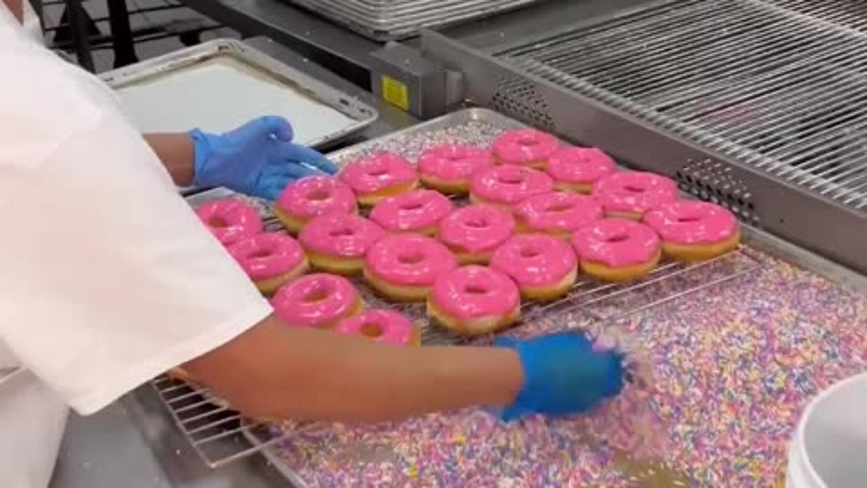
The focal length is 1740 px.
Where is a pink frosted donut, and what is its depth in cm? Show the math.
Position in the image: (407, 266)
Edge pixels: (365, 273), (456, 259)
Size in the image = √((456 − 365)² + (273 − 259)²) = 92 px
Actual size ≈ 9.5 cm
Distance from the camera = focal length × actual size ÷ size in the image = 1740 × 9.5 ÷ 92 = 179.7 cm
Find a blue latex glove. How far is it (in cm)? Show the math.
Position in the image: (255, 158)
Edge pixels: (195, 158), (333, 163)
Size in the image = √((333 − 195)² + (163 − 158)²) = 138 px
Actual size ≈ 15.4 cm
Distance from the camera = focal length × actual size ÷ size in the image = 1740 × 15.4 ÷ 138 = 194.2 cm
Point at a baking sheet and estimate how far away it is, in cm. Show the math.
Position in the image: (233, 94)
Edge pixels: (103, 76), (374, 112)
Size in the image = √((374 − 103)² + (112 − 76)²) = 273 px
Actual size ≈ 35.0 cm
Distance from the camera = focal length × actual size ÷ size in the image = 1740 × 35.0 ÷ 273 = 223.1 cm
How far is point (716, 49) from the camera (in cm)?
221.6
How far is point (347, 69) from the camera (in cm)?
226.3
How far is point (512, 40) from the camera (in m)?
2.243
